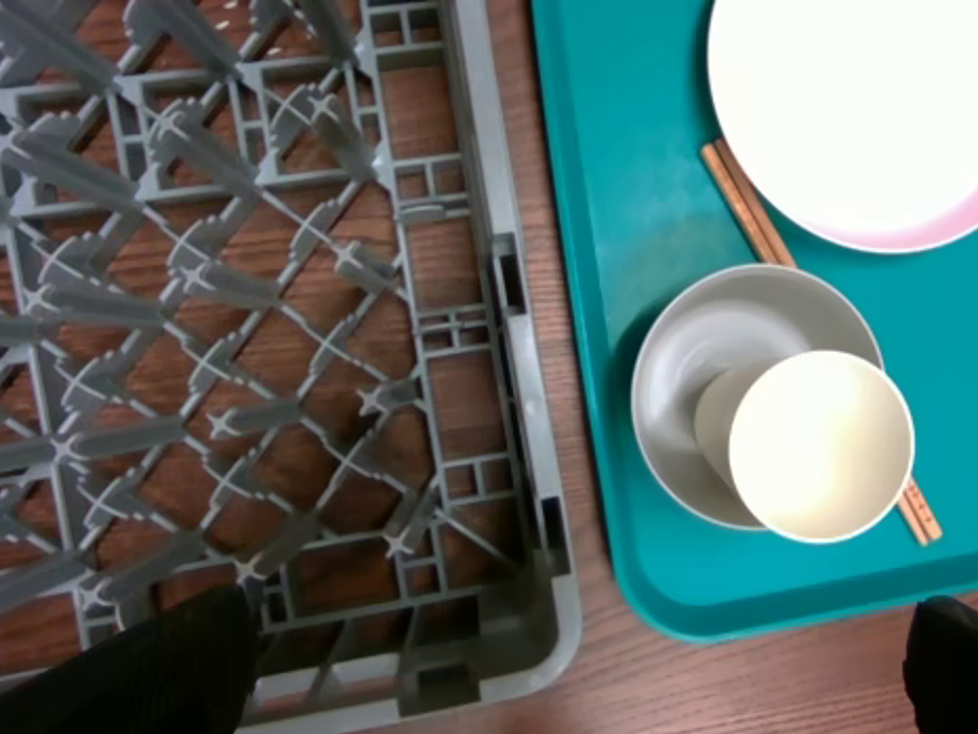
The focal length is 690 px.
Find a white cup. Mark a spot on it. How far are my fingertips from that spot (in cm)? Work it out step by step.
Where the fingertips would meet: at (578, 622), depth ≈ 9.5 cm
White cup: at (804, 423), depth ≈ 26.8 cm
Forward = object depth - fingertip depth = 26.8 - 9.5 = 17.3 cm
Right of the fingertips ≈ 8.7 cm
Down from the fingertips ≈ -1.7 cm
Straight-line distance = √(forward² + right² + down²) = √(17.3² + 8.7² + (-1.7)²) = 19.4 cm
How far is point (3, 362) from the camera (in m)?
0.30
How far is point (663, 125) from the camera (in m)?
0.34
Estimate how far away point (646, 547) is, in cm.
35.1
